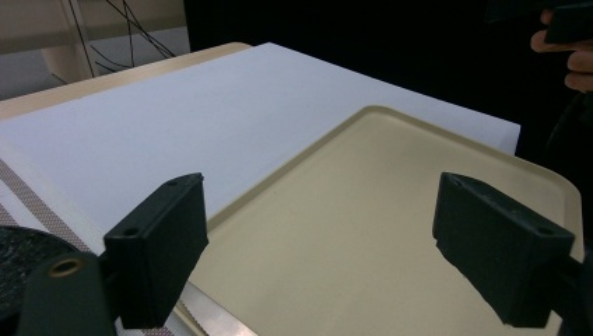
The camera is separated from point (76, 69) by 127.2 centimeters.
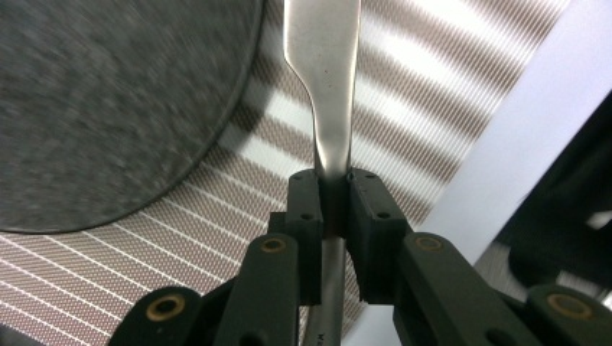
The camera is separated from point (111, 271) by 17.1 centimeters.
